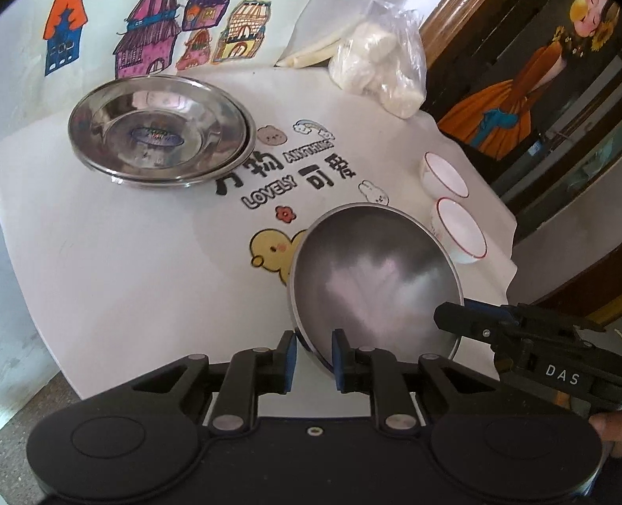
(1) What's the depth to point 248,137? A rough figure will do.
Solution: Depth: 24 cm.
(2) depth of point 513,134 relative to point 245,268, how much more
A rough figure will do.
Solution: 85 cm behind.
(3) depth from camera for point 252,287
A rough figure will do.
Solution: 20 cm from the camera.
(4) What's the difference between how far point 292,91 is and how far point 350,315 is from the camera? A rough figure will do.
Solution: Estimated 20 cm.
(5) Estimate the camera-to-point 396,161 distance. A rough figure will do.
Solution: 41 cm.
